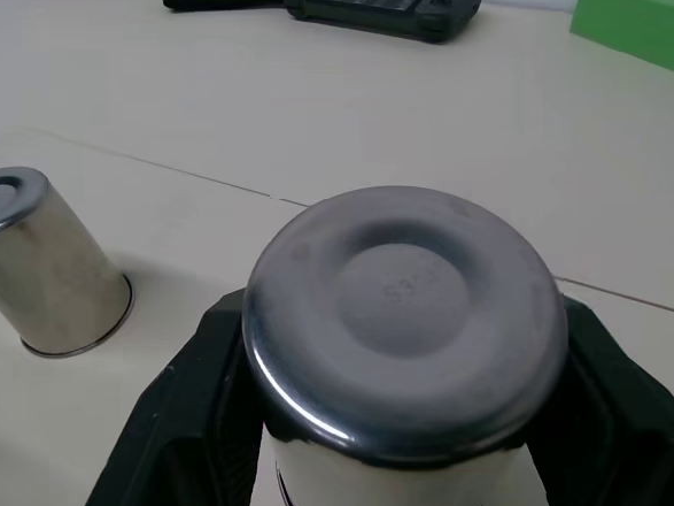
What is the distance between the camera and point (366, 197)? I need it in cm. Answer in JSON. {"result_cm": 8}
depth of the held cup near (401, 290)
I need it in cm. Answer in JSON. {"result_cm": 7}
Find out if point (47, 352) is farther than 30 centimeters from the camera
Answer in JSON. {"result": false}
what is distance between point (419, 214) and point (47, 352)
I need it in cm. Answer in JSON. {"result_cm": 20}
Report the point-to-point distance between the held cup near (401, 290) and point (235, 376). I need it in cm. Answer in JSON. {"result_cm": 3}
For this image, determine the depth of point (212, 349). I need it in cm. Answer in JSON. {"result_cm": 7}
